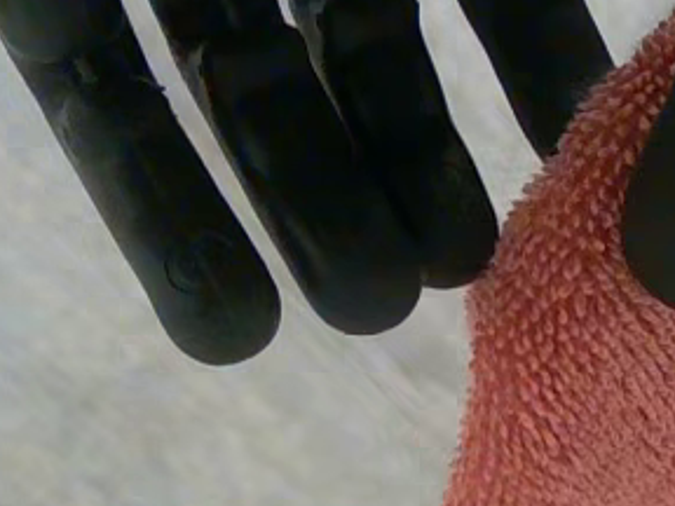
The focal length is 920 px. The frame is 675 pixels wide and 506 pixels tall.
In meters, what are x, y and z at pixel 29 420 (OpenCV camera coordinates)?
(-0.211, 0.117, 0.659)

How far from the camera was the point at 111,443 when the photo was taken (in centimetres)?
66.9

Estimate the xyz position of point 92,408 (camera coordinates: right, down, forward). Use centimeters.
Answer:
(-17.1, 11.1, 66.9)

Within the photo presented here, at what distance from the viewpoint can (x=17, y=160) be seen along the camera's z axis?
68.4cm

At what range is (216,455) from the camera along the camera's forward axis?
68.3 cm

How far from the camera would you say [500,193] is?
2.503 ft

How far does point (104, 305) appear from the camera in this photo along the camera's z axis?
681 mm

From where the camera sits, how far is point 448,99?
76.4 cm

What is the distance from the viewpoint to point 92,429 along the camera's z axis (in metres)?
0.667

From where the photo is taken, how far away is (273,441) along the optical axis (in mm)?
693

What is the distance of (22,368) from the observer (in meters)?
0.663

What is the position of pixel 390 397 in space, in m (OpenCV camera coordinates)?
(0.042, 0.114, 0.718)
